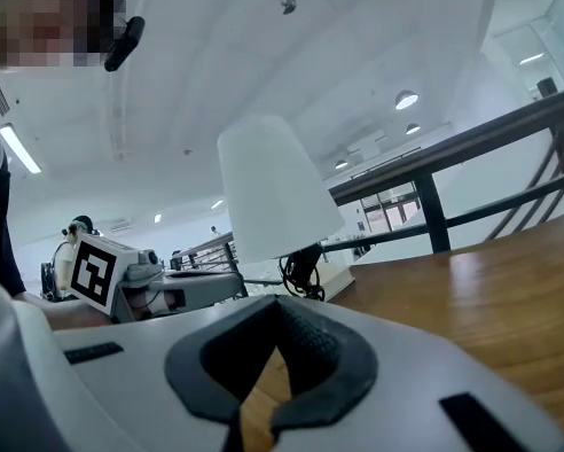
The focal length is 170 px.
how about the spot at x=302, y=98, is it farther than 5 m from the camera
no
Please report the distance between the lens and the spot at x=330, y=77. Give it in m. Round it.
2.8
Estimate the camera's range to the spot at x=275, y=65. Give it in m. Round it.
2.3
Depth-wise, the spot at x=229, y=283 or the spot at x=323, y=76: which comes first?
spot at x=229, y=283
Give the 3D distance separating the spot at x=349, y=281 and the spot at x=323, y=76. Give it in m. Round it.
3.9
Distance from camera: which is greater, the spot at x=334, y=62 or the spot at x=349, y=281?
spot at x=334, y=62
